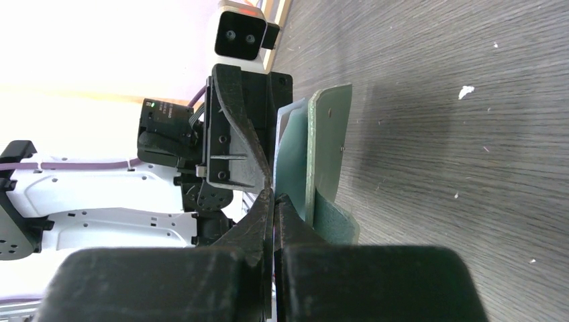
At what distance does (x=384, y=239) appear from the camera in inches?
9.44

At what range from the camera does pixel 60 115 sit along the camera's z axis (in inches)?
25.82

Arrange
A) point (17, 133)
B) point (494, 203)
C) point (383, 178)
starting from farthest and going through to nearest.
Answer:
point (17, 133), point (383, 178), point (494, 203)

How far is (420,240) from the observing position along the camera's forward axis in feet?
0.661

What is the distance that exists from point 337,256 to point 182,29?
765 millimetres

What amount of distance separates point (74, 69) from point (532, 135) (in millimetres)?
800

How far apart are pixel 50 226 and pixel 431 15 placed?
1.519 ft

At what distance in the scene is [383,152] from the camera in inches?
9.58

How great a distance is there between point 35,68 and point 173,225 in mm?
512

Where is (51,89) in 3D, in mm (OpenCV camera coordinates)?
(-514, -168, 642)

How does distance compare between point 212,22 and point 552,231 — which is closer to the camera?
point 552,231

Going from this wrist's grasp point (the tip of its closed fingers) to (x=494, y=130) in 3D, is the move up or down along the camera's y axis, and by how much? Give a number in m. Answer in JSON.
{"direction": "up", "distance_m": 0.036}

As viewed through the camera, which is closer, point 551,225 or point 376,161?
point 551,225

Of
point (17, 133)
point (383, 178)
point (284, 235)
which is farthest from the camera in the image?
point (17, 133)

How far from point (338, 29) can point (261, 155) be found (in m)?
0.208

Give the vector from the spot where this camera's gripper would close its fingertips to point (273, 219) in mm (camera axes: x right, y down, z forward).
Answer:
(0, 2, -43)

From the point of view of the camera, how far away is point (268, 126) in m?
0.243

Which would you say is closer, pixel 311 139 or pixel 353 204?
pixel 311 139

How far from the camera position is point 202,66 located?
2.362ft

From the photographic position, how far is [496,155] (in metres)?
0.153

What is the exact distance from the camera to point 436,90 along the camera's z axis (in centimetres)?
19.2

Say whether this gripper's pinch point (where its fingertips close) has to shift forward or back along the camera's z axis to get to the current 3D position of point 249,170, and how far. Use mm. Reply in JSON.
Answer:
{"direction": "forward", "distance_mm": 53}

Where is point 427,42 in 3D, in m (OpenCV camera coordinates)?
(0.102, -0.085, 0.200)

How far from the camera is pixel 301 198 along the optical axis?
14.2 centimetres

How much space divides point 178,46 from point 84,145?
0.321m

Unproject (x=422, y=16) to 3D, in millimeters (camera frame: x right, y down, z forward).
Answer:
(101, -106, 205)

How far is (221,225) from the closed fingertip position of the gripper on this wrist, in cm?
36.2
